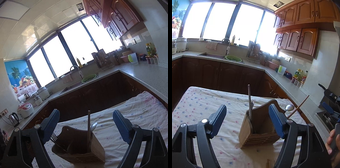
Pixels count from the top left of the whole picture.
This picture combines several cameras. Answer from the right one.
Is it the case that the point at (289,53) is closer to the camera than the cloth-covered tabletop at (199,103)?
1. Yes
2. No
2
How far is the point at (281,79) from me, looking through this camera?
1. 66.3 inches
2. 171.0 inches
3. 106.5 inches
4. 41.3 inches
4
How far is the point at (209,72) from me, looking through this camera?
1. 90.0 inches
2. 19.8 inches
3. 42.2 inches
3
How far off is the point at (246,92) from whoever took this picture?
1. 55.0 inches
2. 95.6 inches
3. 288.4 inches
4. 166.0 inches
1
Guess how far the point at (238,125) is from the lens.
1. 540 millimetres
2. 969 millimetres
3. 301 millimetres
3
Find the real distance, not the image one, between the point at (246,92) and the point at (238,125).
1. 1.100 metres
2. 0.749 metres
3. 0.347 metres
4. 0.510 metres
1
